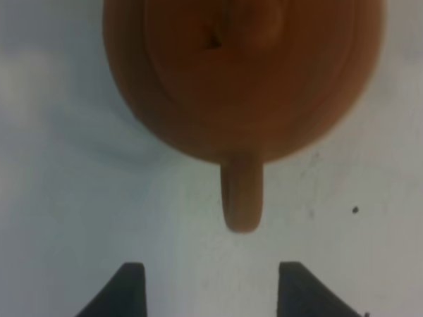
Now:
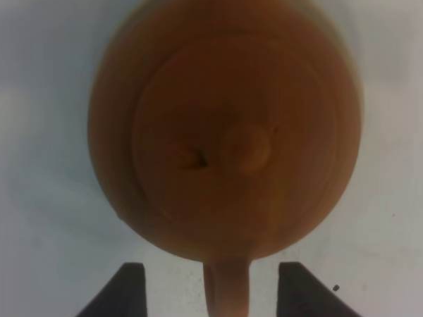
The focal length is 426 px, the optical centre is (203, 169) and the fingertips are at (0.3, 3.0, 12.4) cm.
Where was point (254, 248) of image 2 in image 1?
[267, 142]
